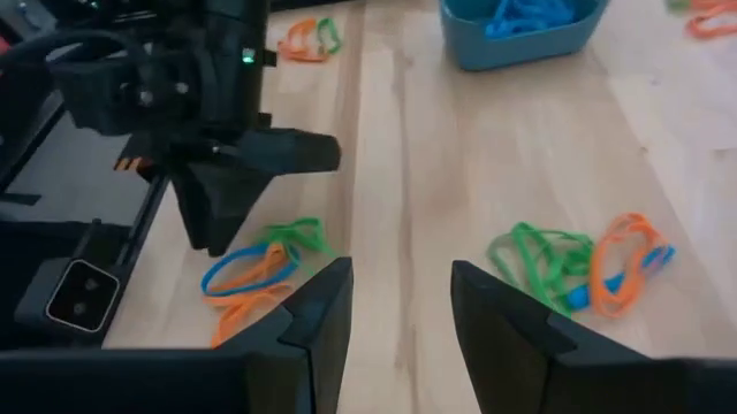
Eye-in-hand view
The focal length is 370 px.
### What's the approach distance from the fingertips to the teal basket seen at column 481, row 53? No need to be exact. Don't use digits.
eleven inches

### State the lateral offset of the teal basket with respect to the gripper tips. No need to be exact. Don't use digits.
four inches right

